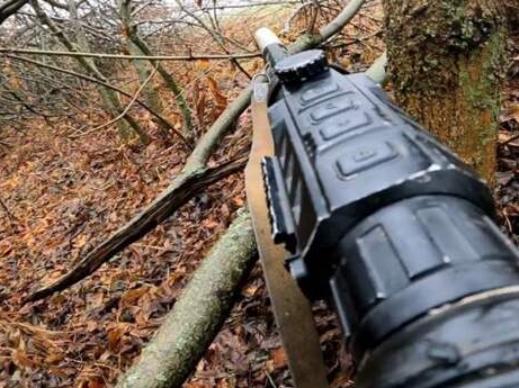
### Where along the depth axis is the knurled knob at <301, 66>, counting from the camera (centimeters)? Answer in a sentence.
The knurled knob at <301, 66> appears at a camera distance of 50.6 cm.

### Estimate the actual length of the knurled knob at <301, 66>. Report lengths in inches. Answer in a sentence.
At full length, the knurled knob at <301, 66> measures close to 1.3 in.

